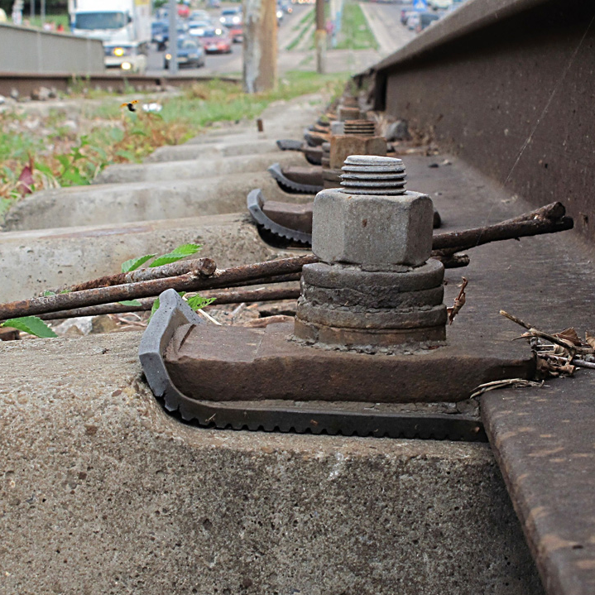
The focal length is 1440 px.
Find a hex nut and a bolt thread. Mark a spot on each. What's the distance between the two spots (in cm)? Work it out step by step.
Hex nut: at (371, 228), depth ≈ 48.0 cm
Bolt thread: at (374, 175), depth ≈ 48.4 cm
Gap across the image ≈ 1.8 cm
Depth gap = 48.4 - 48.0 = 0.4 cm
Total distance = √(gap across the image² + depth gap²) = √(1.8² + 0.4²) = 1.8 cm
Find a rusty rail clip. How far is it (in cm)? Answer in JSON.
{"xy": [282, 413], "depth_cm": 46.8}
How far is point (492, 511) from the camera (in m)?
0.450
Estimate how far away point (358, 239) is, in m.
0.482
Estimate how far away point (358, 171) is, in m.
0.484
